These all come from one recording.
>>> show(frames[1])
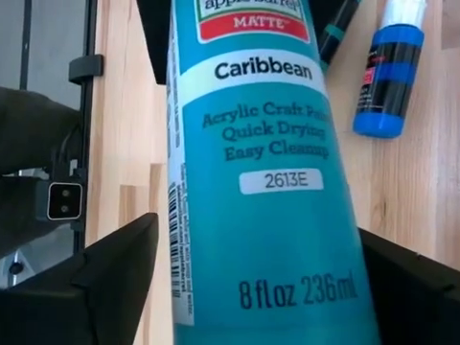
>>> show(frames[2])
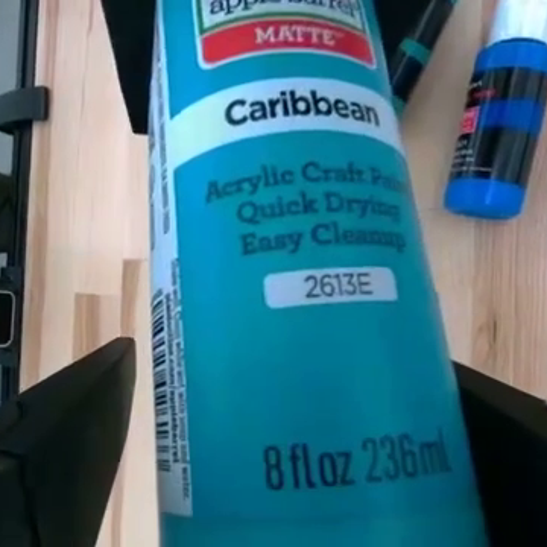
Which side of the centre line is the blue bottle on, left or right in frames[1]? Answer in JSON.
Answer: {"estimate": "right"}
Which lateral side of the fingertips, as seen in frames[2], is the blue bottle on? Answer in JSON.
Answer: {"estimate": "right"}
